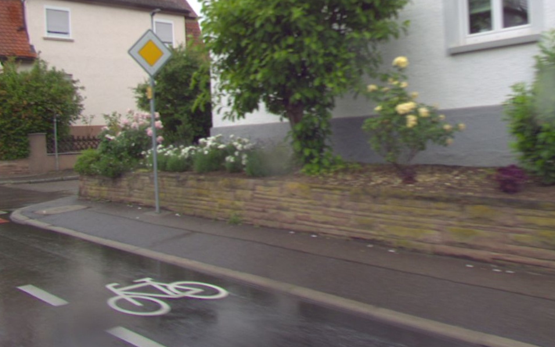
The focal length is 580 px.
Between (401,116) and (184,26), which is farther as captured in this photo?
(184,26)

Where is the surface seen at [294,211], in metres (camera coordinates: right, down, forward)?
(0.25, 0.49, 7.81)

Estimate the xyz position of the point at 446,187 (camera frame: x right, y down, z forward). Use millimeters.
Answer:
(1887, 149, 6318)

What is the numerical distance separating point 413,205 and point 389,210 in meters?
0.33

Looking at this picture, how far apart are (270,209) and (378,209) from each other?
193 centimetres

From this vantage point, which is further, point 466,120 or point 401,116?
point 466,120

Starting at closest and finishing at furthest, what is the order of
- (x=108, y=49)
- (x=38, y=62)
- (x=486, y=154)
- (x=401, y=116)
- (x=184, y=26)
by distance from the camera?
1. (x=401, y=116)
2. (x=486, y=154)
3. (x=38, y=62)
4. (x=108, y=49)
5. (x=184, y=26)

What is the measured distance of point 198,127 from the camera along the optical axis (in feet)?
45.9

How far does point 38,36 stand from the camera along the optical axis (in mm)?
24719

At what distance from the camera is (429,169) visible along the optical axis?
7490 mm

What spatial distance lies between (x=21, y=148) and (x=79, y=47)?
646 centimetres

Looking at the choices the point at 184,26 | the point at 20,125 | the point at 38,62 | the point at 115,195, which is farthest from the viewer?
the point at 184,26

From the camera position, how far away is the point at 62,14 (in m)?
25.4

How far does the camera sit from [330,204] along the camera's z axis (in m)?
7.32

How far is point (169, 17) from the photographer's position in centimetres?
2869

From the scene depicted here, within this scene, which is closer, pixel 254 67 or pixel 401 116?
pixel 401 116

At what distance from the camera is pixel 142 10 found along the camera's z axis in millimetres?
27571

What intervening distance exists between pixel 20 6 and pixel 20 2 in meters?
0.16

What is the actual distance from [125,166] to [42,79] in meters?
11.6

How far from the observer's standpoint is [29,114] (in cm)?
2103

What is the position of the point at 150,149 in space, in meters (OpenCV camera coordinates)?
(-2.44, -0.45, 11.55)

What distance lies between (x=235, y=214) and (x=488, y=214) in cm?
416

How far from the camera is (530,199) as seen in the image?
5.47 m
